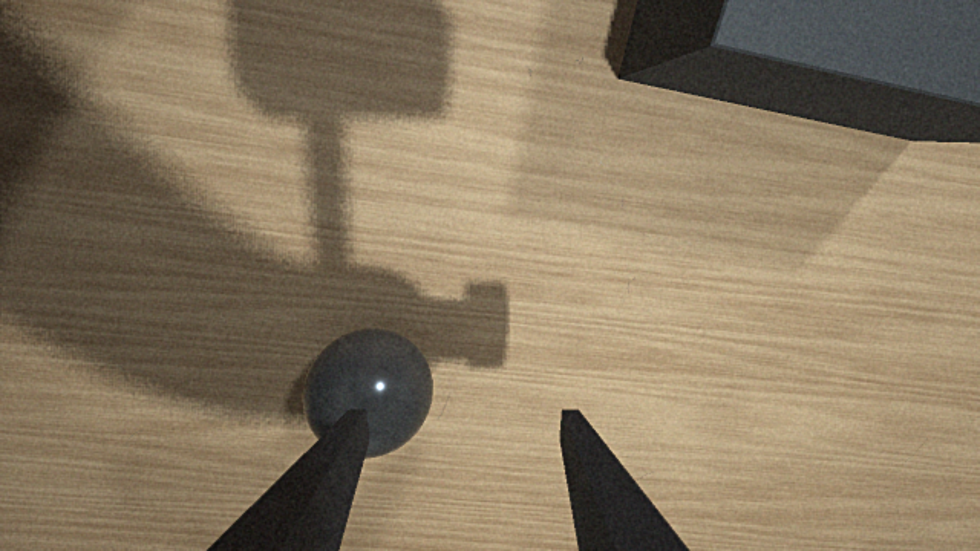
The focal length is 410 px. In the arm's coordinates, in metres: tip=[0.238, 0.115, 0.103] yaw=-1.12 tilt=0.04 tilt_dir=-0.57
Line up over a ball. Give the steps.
Ball: pixel (371, 384)
Going straight down, the gripper lands at: (466, 310)
Error right in the picture ≈ -0.044 m
Error up in the picture ≈ -0.011 m
Picture right, in the arm's axes = (cos(yaw), sin(yaw)) = (cos(-1.12), sin(-1.12)) = (0.436, -0.900)
Picture up, in the arm's axes = (-sin(yaw), cos(yaw)) = (0.900, 0.436)
Move = error right × picture right + error up × picture up = -0.044 × (0.436, -0.900) + (-0.011) × (0.900, 0.436) = (-0.029, 0.035) m
New position = tip + move = (0.238, 0.115) + (-0.029, 0.035) = (0.209, 0.150) m
Distance to move = √((-0.029)² + 0.035²) = 0.045 m
Lined up before the move (within 0.02 m)? 0.045 ≥ 0.02, so no
